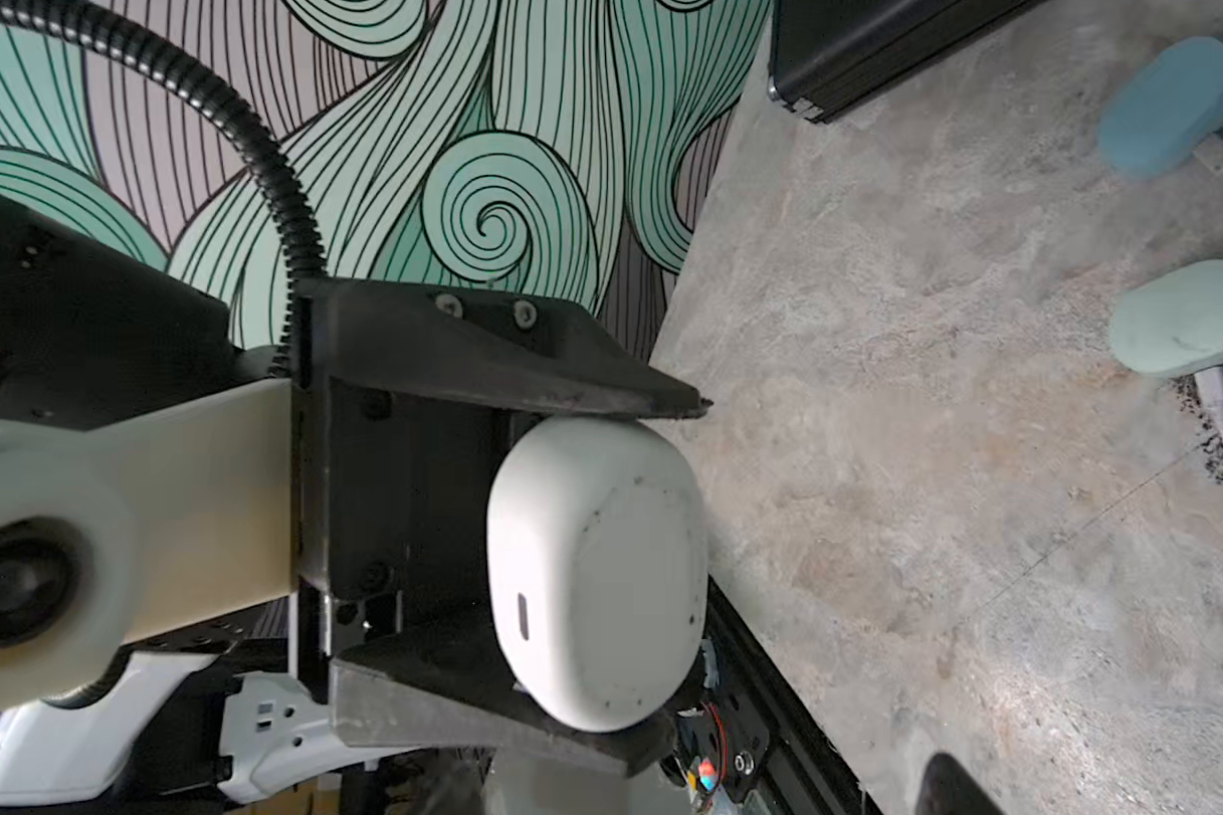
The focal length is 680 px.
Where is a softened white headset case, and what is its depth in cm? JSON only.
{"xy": [595, 521], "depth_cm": 11.9}
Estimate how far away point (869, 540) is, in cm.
45.2
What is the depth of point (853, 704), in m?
0.441
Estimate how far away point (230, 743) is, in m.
0.403
